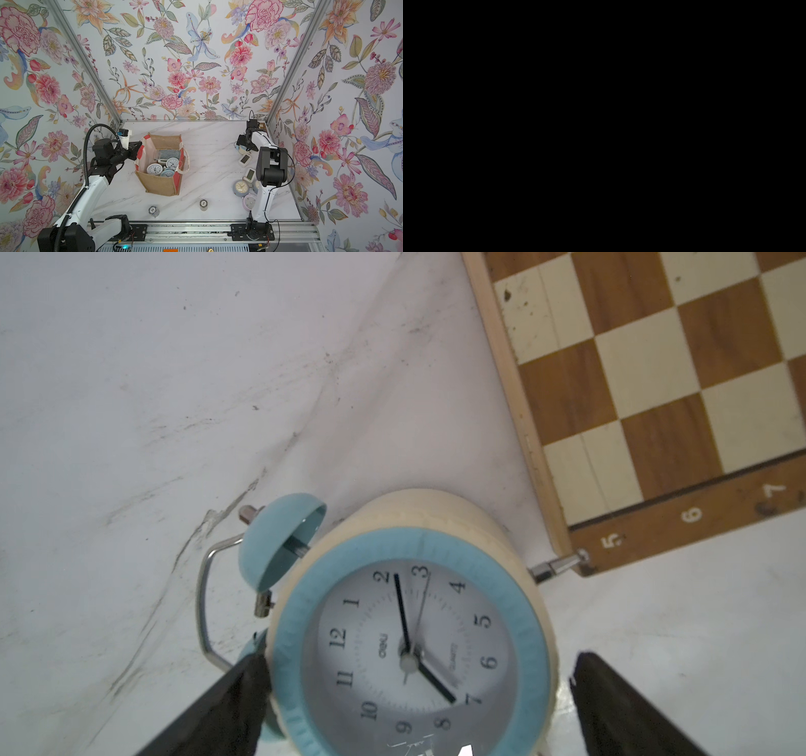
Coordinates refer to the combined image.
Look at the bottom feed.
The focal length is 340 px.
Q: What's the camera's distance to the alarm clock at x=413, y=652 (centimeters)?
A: 10.5
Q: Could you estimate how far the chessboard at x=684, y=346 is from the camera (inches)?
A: 4.1
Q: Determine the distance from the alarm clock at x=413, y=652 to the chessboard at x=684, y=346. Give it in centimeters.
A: 12.6
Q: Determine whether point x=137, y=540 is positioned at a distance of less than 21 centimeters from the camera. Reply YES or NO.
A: YES
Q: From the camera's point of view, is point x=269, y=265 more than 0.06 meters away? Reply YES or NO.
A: YES
